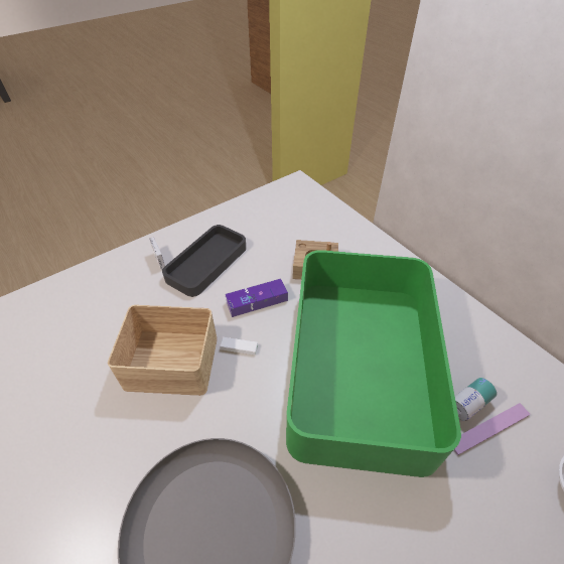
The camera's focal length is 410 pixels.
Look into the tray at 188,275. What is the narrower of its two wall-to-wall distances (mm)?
69
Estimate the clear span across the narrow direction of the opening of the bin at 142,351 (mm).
103
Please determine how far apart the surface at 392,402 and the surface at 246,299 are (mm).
279
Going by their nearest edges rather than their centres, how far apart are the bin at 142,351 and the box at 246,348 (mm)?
8
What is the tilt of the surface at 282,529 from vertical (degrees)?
57
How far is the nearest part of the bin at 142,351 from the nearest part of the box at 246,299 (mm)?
43
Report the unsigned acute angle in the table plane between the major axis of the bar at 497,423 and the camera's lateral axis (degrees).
25
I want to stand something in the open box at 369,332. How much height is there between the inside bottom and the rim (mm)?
83
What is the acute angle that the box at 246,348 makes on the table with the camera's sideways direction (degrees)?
10
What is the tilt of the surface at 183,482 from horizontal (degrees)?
0
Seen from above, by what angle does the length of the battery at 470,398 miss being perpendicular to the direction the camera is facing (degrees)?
34
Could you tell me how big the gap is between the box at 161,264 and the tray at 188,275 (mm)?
13
